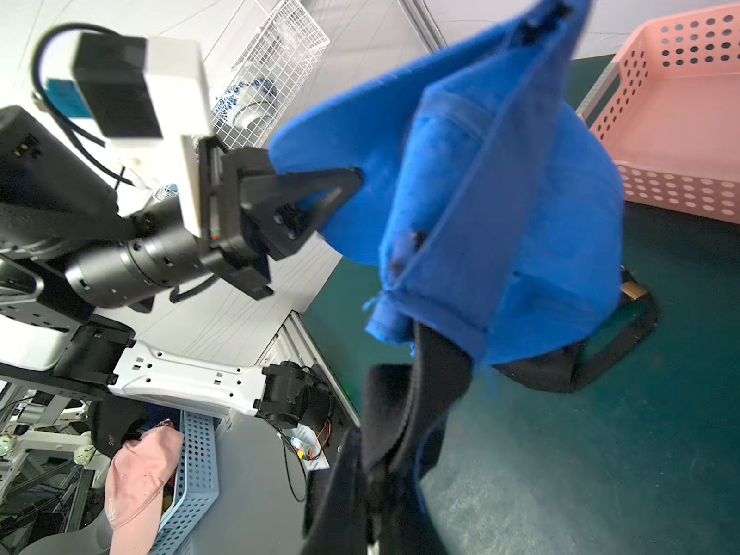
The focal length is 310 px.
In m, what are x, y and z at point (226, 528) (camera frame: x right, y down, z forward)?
(-0.285, 0.464, 0.629)

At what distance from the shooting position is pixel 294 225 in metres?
0.212

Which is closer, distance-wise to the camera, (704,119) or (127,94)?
(127,94)

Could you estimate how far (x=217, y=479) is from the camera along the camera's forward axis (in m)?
0.720

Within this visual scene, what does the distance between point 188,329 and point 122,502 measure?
1.142 ft

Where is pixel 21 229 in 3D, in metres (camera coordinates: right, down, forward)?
(-0.202, -0.026, 0.179)

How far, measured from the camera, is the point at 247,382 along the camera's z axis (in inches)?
18.79

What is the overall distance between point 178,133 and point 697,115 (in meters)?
0.581

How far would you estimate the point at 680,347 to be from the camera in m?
0.316

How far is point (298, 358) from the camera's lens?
70.6cm

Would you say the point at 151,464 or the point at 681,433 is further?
the point at 151,464

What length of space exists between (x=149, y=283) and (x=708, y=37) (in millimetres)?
672

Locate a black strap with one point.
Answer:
(421,380)

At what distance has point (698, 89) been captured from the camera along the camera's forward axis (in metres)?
0.407

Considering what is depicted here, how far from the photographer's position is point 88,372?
1.289 feet

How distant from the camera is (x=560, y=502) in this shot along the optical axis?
324mm

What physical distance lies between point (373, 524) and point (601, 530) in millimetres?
361

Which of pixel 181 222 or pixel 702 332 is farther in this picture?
pixel 702 332
